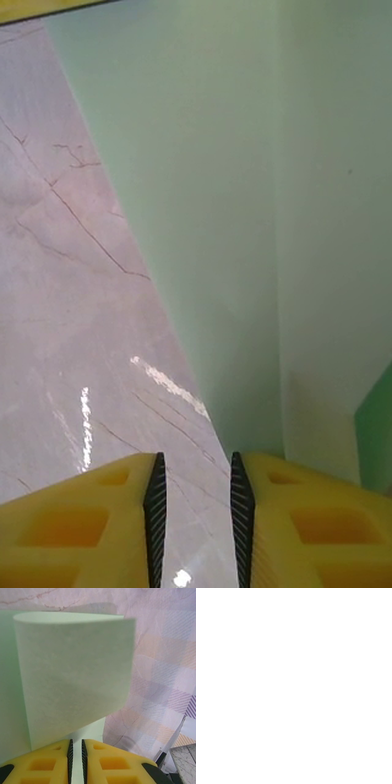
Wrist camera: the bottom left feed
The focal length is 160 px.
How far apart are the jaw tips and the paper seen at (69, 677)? 1.7in
